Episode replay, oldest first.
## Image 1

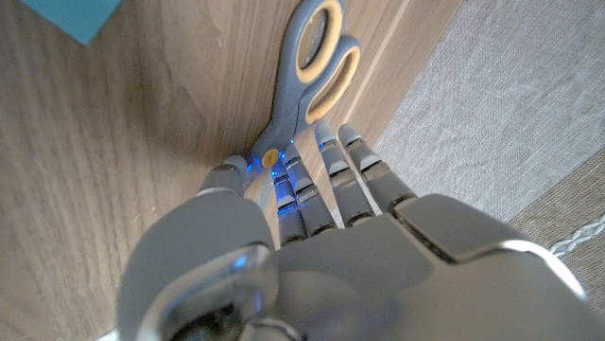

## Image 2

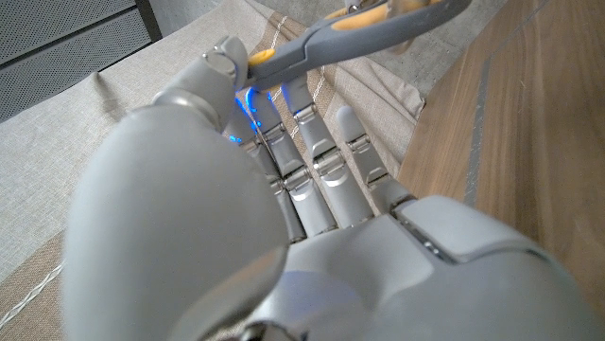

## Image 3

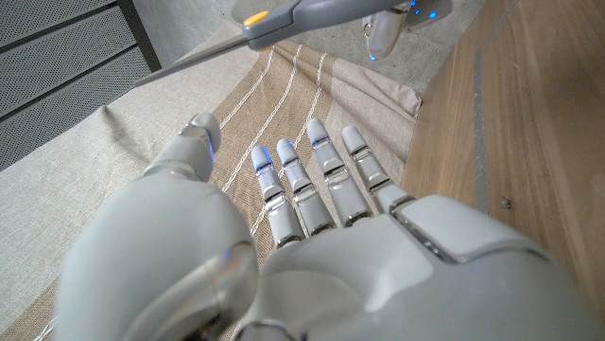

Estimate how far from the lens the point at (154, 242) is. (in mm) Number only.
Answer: 46
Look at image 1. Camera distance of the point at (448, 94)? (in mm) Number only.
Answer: 334
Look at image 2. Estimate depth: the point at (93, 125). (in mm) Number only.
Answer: 485
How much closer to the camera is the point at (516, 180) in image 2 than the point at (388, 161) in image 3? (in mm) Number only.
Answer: 391
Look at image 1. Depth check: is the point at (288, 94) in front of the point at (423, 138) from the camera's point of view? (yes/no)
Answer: Yes.
